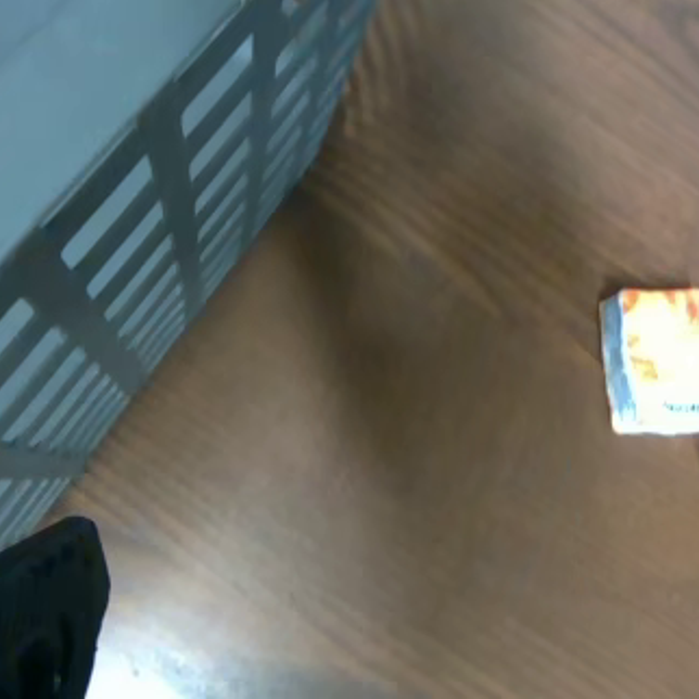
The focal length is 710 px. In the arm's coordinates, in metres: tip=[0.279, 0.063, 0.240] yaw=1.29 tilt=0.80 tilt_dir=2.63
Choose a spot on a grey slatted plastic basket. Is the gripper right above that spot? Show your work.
Grey slatted plastic basket: pixel (207, 176)
Where the gripper would land: (305, 546)
Error right in the picture: about -0.043 m
Error up in the picture: about 0.091 m
Picture right, in the arm's axes = (cos(yaw), sin(yaw)) = (cos(1.29), sin(1.29)) = (0.277, 0.961)
Picture up, in the arm's axes = (-sin(yaw), cos(yaw)) = (-0.961, 0.277)
Move = error right * picture right + error up * picture up = -0.043 * (0.277, 0.961) + 0.091 * (-0.961, 0.277) = (-0.099, -0.016) m
Goal = tip + move = (0.279, 0.063) + (-0.099, -0.016) = (0.180, 0.047) m
Distance to move = sqrt((-0.099)^2 + (-0.016)^2) = 0.100 m
Lined up (within 0.02 m)? 0.100 >= 0.02, so no
